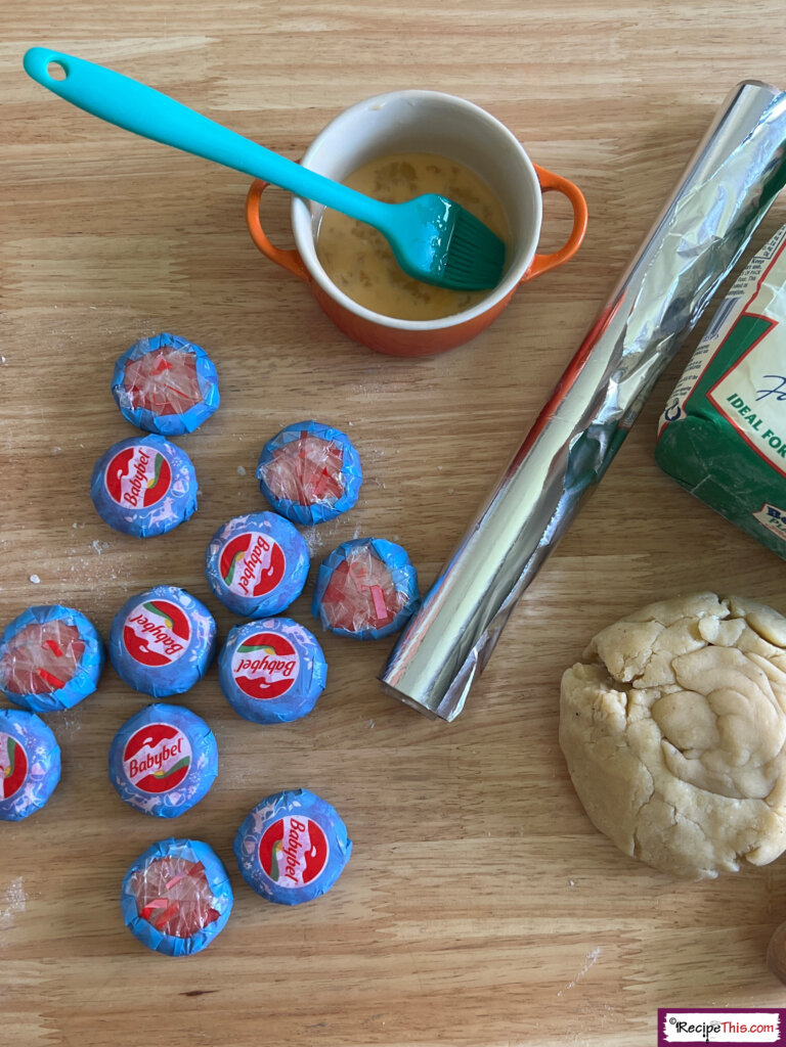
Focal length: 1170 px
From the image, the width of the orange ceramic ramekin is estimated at 0.12 m.
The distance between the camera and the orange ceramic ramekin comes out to 0.47 m.
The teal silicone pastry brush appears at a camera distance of 0.41 m.
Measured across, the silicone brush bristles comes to 0.03 m.
